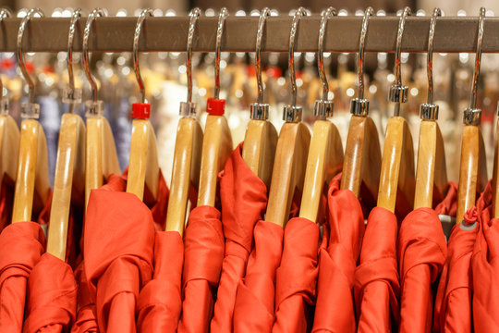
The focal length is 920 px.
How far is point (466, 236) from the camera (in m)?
0.692
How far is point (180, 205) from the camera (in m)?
0.743
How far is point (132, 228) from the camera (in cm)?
70.9
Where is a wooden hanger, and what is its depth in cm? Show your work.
Location: (67, 160)
Opposite edges: (60, 258), (79, 8)
Apparent size = sqrt((79 - 60)**2 + (258 - 8)**2) = 251 px
Real size ~ 20.6 cm
Depth = focal length * real size / apparent size = 920 * 20.6 / 251 = 75.5 cm
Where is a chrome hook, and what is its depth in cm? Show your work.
Location: (472, 109)
Opposite edges: (471, 124), (482, 7)
Apparent size = sqrt((482 - 471)**2 + (124 - 7)**2) = 118 px
Real size ~ 9.2 cm
Depth = focal length * real size / apparent size = 920 * 9.2 / 118 = 71.7 cm
